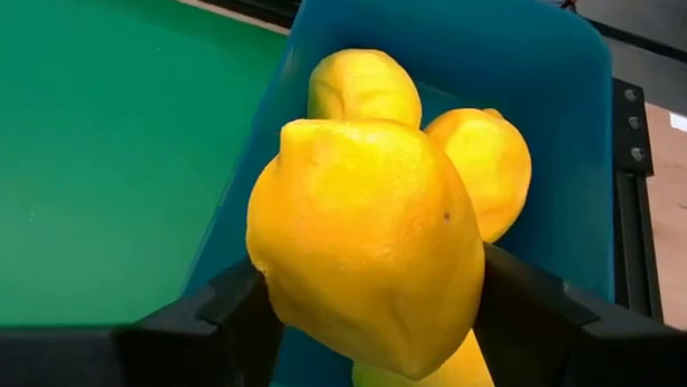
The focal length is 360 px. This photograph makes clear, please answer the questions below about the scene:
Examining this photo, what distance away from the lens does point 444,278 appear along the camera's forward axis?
0.248 feet

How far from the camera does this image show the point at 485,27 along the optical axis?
173mm

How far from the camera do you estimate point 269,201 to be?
80mm

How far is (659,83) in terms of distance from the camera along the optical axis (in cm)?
141.8

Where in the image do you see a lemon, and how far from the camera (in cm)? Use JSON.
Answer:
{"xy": [368, 244], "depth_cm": 7.1}

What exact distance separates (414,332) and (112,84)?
0.607 ft

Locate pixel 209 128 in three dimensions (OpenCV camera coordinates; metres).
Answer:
(-0.067, -0.032, 0.182)

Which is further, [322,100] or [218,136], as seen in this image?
[218,136]

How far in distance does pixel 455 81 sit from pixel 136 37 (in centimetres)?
17.4

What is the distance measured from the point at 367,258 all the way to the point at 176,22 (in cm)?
19.1

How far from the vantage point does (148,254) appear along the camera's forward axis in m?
0.158

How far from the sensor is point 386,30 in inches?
7.23

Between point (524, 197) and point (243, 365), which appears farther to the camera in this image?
point (524, 197)

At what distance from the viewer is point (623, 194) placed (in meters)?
0.205

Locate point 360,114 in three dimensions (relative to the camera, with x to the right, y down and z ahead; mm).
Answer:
(7, -31, 141)

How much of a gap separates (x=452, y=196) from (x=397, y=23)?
0.132m

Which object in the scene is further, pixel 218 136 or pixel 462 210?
pixel 218 136

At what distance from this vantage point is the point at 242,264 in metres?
0.084
